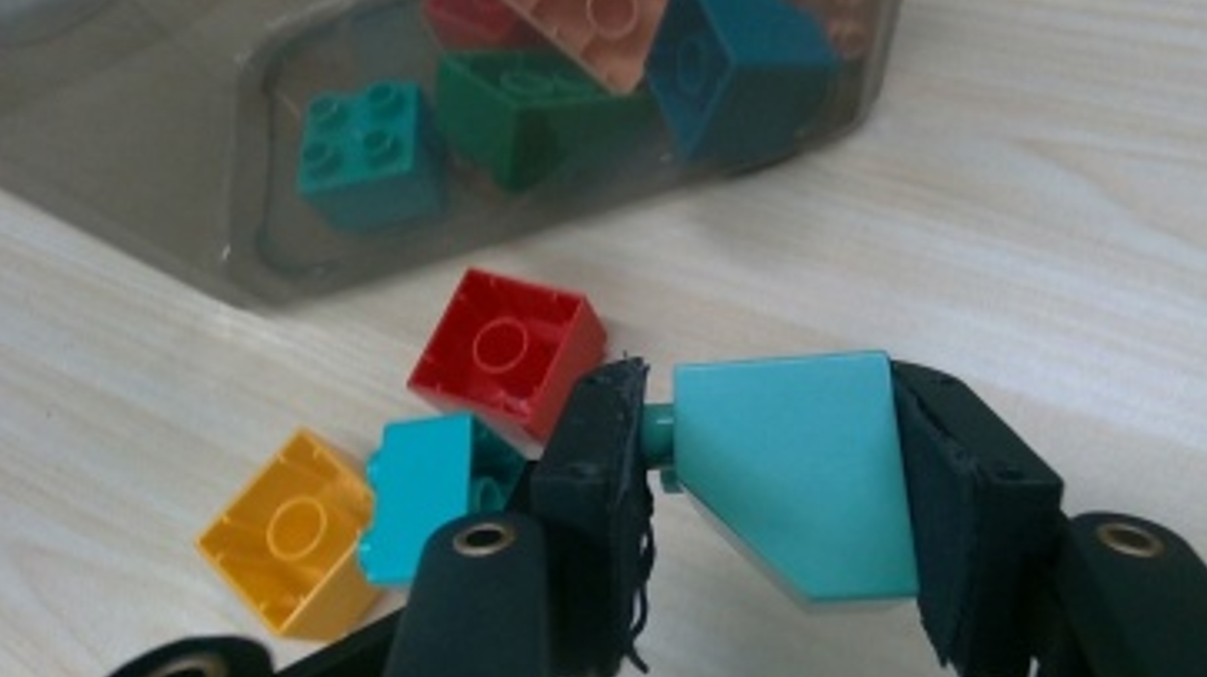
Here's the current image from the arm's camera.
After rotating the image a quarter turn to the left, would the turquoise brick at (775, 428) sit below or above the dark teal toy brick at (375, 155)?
above
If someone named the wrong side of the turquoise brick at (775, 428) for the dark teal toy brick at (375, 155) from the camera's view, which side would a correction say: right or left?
left
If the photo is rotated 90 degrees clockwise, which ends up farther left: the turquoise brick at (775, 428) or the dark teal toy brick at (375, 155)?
the turquoise brick
